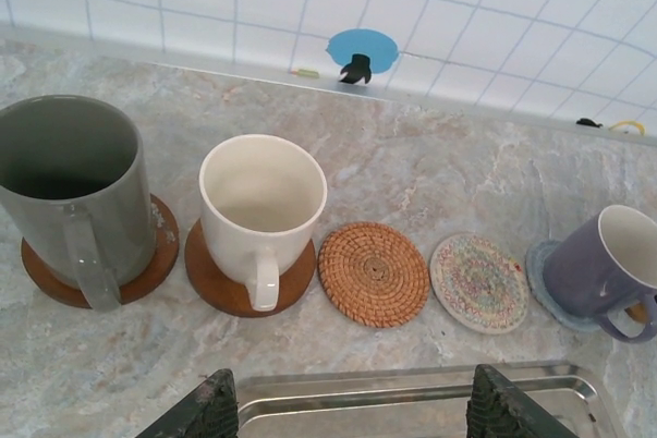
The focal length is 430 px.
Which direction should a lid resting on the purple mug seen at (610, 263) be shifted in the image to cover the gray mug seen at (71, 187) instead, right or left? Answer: Left
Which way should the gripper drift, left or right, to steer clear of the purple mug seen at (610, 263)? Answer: Left
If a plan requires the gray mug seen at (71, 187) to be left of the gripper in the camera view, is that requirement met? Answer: Yes
